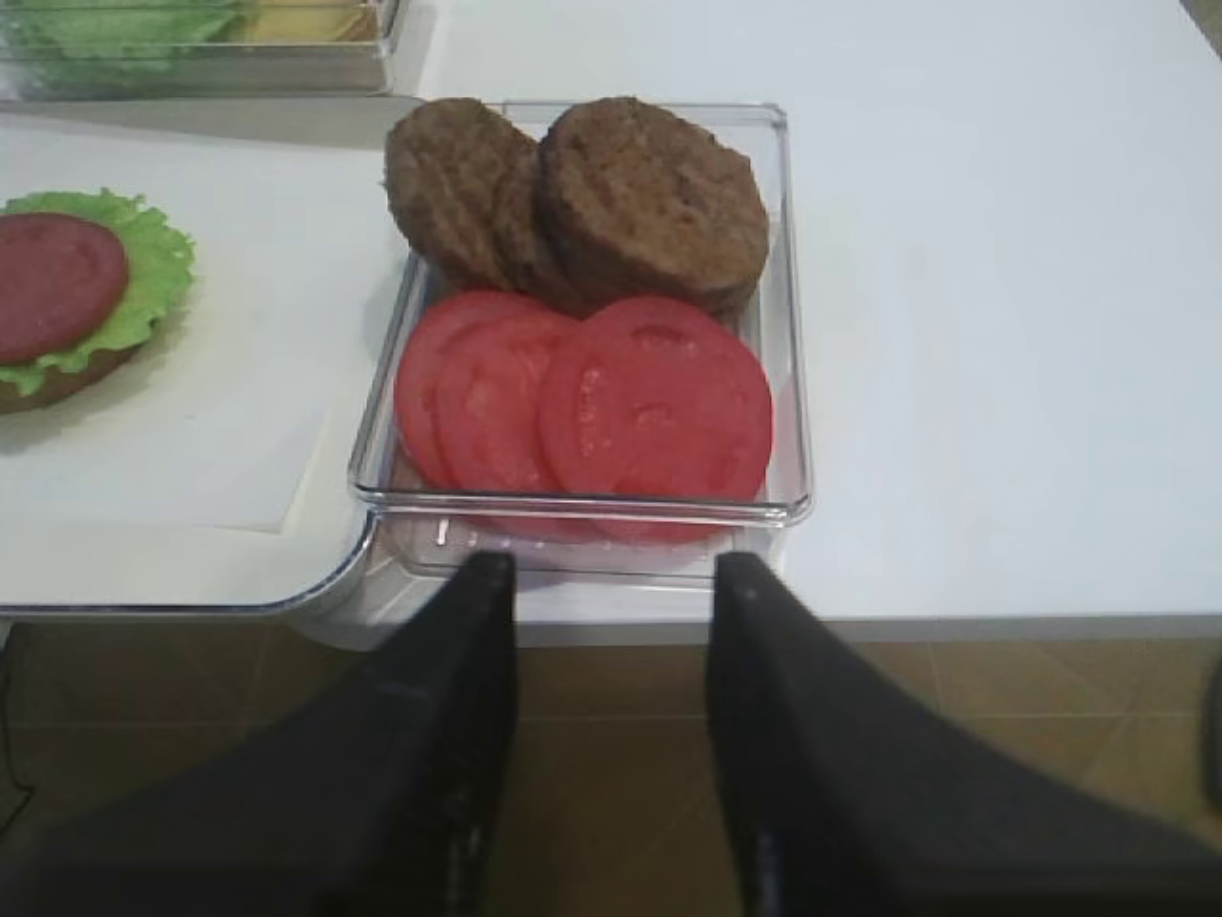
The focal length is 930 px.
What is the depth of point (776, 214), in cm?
40.2
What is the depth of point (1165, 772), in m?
1.047
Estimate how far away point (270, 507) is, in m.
0.318
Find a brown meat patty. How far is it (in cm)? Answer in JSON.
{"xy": [652, 209], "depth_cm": 32.7}
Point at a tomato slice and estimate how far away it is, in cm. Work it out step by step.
Location: (655, 400)
Endpoints: (541, 392), (770, 401)
Apparent span = √((770 − 541)² + (401 − 392)²) = 229 px
Real span ≈ 7.8 cm
Depth = focal length × real span / apparent span = 930 × 7.8 / 229 = 31.7 cm
